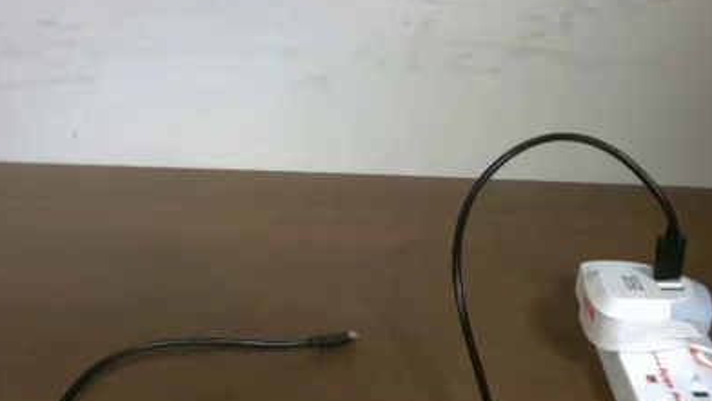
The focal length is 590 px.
[INFO] distance from camera to pixel 73,283 (centimetres): 45
[INFO] closest to lens, pixel 55,104 or pixel 616,13: pixel 616,13
[INFO] viewer distance to pixel 703,35 (centimetres): 55
